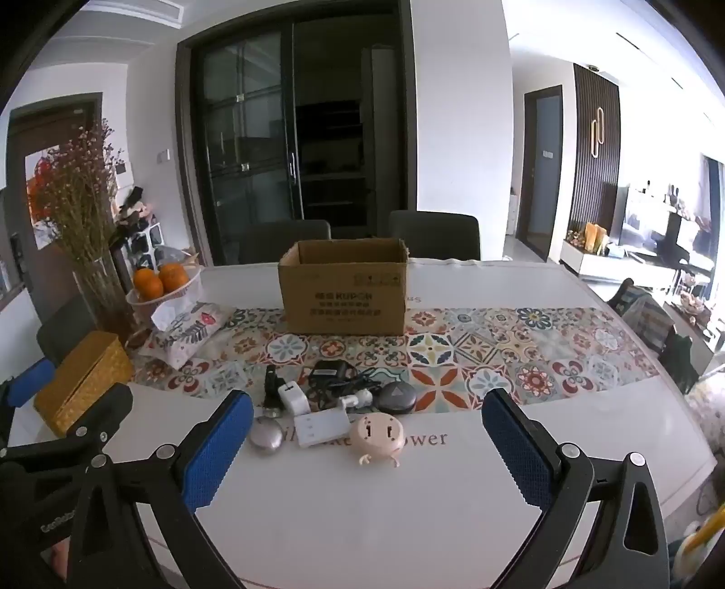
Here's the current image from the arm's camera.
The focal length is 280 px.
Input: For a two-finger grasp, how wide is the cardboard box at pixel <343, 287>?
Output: About 22.7 centimetres across.
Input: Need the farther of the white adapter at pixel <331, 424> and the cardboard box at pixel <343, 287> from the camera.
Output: My answer is the cardboard box.
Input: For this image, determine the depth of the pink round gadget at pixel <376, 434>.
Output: It's about 32.3 centimetres away.
